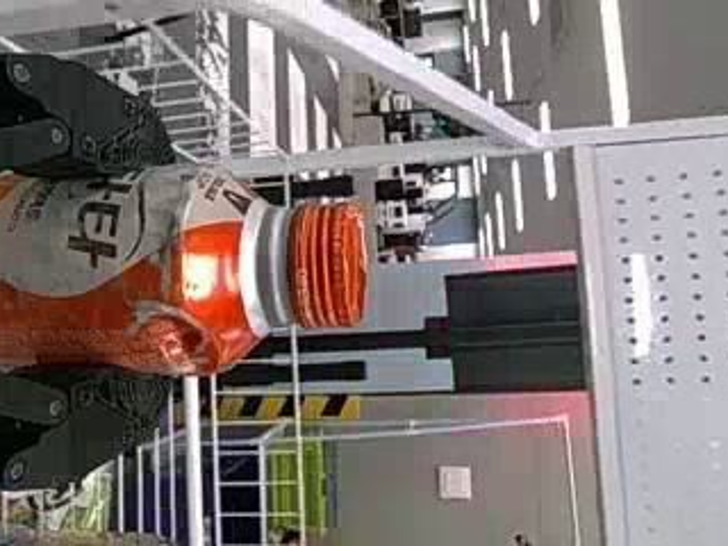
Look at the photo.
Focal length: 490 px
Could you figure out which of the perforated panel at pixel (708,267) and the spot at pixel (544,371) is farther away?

the spot at pixel (544,371)

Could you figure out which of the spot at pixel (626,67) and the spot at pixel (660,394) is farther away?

the spot at pixel (626,67)

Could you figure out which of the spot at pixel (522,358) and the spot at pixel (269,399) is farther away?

the spot at pixel (269,399)

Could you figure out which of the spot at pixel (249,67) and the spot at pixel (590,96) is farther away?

the spot at pixel (590,96)

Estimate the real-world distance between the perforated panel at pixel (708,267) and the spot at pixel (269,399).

1.92 m

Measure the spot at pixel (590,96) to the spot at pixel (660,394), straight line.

4.88 m

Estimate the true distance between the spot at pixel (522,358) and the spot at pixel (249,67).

2.75 m

